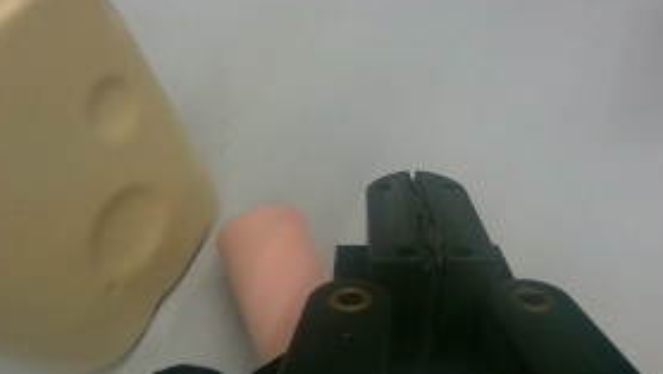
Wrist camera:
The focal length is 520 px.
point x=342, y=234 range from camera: 19.0 cm
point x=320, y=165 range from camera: 20.8 cm
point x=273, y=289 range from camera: 15.3 cm
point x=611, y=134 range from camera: 19.8 cm
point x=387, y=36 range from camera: 24.2 cm
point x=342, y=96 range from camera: 22.6 cm
